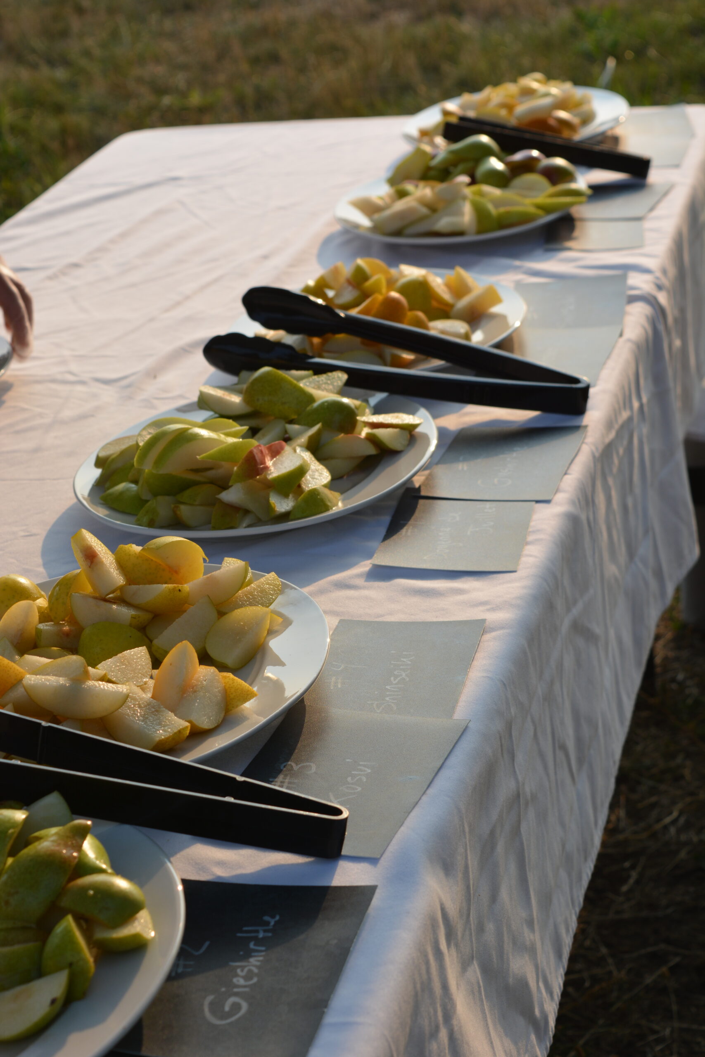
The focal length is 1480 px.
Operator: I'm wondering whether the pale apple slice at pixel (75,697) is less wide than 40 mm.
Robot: yes
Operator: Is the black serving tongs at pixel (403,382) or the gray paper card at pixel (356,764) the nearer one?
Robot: gray paper card
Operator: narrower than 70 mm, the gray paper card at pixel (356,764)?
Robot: no
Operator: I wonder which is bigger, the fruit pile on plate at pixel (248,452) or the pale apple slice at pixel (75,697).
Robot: fruit pile on plate
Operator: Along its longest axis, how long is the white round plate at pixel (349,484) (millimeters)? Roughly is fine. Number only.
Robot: 256
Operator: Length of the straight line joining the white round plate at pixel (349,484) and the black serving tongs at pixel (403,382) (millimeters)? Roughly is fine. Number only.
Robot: 131
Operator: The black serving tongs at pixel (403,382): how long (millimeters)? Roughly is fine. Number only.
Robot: 304
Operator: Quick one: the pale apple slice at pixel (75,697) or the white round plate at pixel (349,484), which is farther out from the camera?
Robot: white round plate
